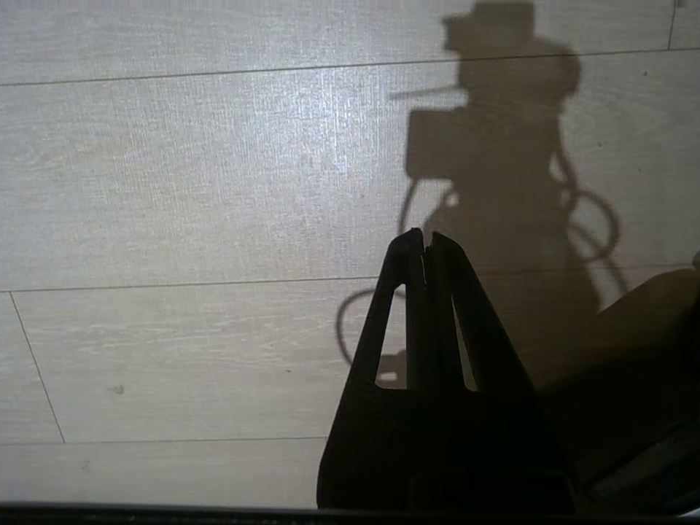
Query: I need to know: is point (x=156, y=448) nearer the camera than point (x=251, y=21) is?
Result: no
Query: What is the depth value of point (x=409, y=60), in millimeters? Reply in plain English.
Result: It's roughly 400 millimeters from the lens.
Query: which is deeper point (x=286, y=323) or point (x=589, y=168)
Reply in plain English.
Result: Point (x=286, y=323) is further away.
